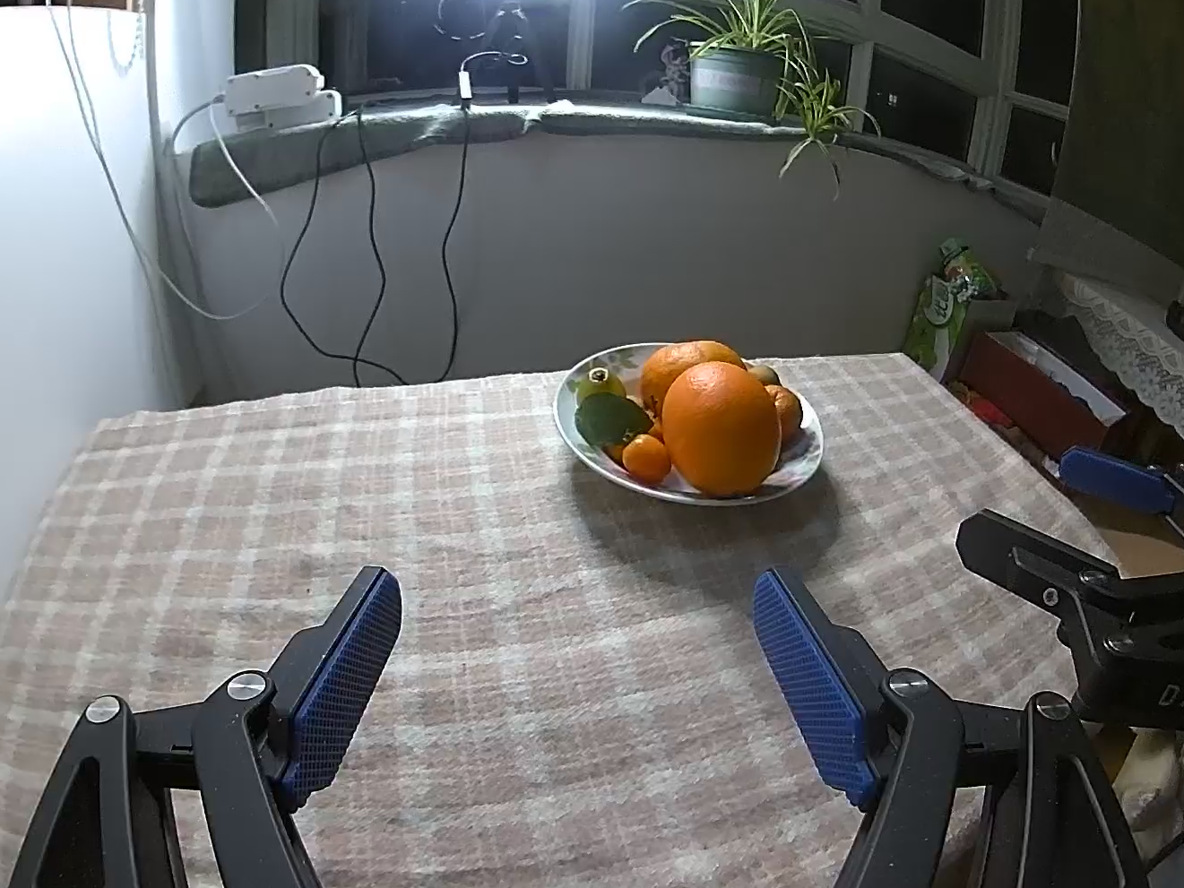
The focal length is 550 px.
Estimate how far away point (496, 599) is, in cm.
26.7
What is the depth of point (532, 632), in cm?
25.2
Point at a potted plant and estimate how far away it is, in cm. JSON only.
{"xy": [745, 51], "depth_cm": 60.1}
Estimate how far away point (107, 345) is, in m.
0.406
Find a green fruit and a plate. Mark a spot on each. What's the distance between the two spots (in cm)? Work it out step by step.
Green fruit: pixel (610, 418), depth ≈ 32.1 cm
Plate: pixel (799, 459), depth ≈ 32.8 cm
Difference in the image plane ≈ 12.4 cm
Depth difference = 32.8 − 32.1 = 0.7 cm
Distance = √(difference in the image plane² + depth difference²) = √(12.4² + 0.7²) = 12.4 cm
